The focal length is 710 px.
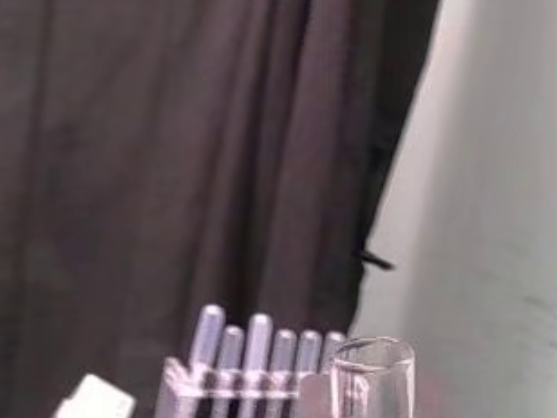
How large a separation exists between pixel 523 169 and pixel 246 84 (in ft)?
1.471

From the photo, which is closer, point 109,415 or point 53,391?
point 109,415

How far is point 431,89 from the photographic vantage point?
1.379 m

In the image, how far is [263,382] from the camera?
60.4cm

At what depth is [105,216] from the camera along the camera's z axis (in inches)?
47.53

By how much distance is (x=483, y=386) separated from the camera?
3.711 feet

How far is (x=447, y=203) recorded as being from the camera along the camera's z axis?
128.1 cm

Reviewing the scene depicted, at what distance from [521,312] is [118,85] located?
73.2 cm

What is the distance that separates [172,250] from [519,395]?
0.581 m

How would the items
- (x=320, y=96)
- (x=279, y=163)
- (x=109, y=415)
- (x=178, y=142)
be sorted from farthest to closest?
1. (x=178, y=142)
2. (x=279, y=163)
3. (x=320, y=96)
4. (x=109, y=415)

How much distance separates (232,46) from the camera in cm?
113.8

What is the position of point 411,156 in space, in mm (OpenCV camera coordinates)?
(270, -107, 1428)

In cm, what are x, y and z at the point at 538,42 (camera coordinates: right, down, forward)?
(41.0, -26.3, 108.3)

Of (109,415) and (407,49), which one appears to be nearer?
(109,415)

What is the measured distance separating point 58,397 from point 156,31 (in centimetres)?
63.0

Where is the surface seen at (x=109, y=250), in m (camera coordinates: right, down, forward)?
(-0.280, 0.067, 1.216)

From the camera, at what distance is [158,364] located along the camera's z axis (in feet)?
3.944

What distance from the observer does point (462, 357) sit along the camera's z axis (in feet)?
3.910

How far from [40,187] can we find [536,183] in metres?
0.788

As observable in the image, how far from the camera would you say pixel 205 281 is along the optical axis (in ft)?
3.539

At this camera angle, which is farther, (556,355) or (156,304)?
(156,304)

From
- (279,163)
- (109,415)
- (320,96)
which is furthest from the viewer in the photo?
(279,163)
